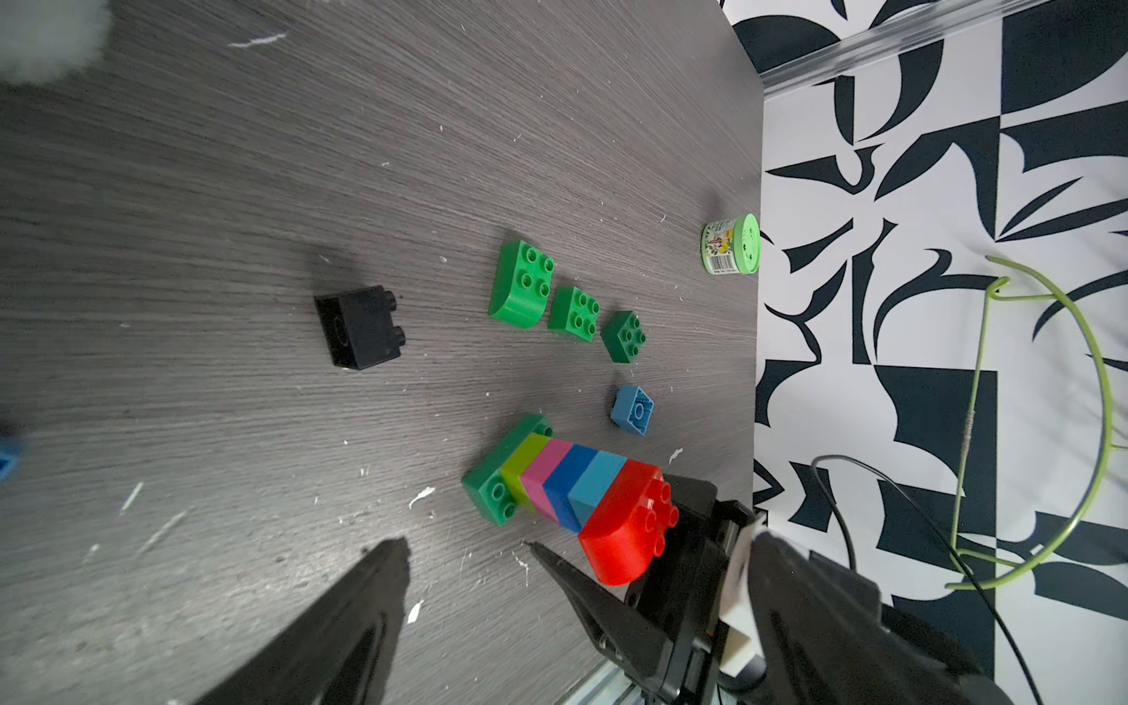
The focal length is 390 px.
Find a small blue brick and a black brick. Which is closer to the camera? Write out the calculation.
Small blue brick: at (633, 409), depth: about 34.9 cm
Black brick: at (361, 326), depth: about 16.8 cm
Depths: 16.8 < 34.9
Closer: black brick
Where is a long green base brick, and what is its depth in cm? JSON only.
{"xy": [496, 474], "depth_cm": 24.1}
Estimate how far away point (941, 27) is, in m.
0.581
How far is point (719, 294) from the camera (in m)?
0.550
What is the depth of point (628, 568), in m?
0.182
